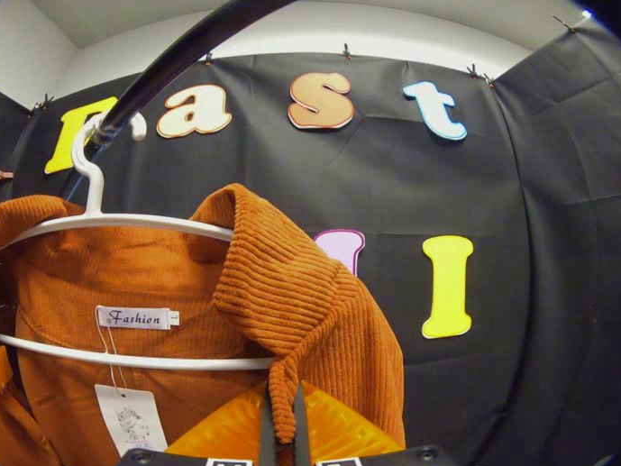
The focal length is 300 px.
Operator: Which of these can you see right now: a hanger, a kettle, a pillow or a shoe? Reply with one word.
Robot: Hanger
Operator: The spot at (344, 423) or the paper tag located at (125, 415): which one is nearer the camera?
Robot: spot at (344, 423)
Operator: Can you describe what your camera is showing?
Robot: A rust-orange corduroy garment hangs on a white hanger from a dark rail, in front of a black sheet decorated with colourful letters, with the gripper's orange fingers at the bottom.
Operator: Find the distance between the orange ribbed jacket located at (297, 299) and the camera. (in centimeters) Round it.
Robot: 13
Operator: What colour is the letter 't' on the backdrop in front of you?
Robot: Light blue
